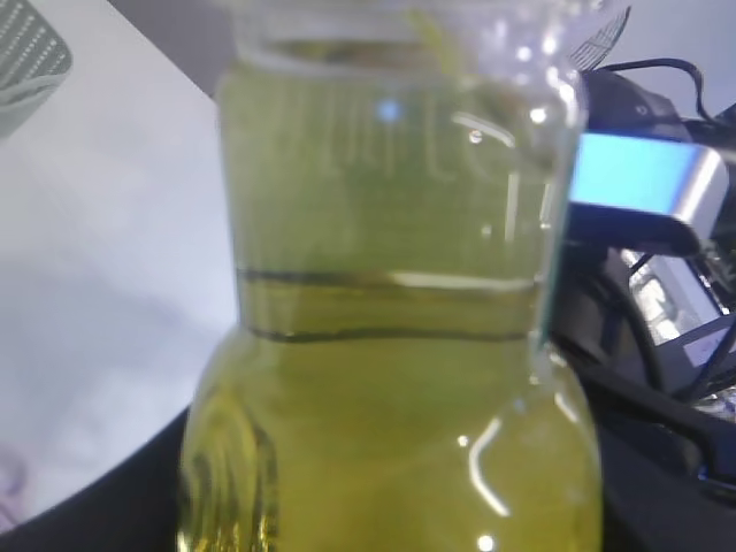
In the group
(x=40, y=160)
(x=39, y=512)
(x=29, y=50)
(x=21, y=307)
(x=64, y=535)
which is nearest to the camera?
(x=64, y=535)

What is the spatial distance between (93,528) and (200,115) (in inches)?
25.55

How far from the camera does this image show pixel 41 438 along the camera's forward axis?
1.102 feet

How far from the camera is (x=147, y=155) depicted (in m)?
0.55

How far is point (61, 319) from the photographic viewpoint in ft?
1.28

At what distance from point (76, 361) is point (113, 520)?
0.35 m

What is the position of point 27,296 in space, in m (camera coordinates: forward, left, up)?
(0.380, 0.228, -0.026)

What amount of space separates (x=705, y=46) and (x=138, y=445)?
1.06 metres

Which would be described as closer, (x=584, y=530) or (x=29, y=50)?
(x=584, y=530)

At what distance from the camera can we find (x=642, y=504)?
0.07 m

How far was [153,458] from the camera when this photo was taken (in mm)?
83

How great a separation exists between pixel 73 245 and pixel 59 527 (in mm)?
412

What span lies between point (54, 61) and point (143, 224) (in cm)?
14.4

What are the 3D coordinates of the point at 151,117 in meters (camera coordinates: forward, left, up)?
(0.591, 0.226, 0.144)

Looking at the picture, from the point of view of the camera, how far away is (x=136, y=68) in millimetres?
623

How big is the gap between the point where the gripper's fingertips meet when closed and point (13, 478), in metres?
0.29

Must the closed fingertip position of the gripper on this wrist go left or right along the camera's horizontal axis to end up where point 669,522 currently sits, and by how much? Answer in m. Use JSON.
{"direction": "right", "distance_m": 0.033}

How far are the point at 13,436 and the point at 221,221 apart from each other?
11.49 inches

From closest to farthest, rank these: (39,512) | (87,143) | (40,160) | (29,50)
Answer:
(39,512), (29,50), (40,160), (87,143)

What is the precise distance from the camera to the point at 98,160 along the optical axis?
501 millimetres

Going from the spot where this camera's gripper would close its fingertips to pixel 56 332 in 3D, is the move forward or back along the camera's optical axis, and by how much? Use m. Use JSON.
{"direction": "forward", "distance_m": 0.260}

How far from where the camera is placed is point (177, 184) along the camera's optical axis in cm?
56.0

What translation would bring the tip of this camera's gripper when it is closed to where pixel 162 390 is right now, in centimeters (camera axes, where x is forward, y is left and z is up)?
(29.3, 15.2, -6.6)

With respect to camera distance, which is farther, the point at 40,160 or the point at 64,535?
the point at 40,160

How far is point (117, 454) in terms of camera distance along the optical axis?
363 mm

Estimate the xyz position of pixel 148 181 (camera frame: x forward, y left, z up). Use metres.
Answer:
(0.532, 0.206, 0.071)

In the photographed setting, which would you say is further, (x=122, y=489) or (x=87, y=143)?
(x=87, y=143)
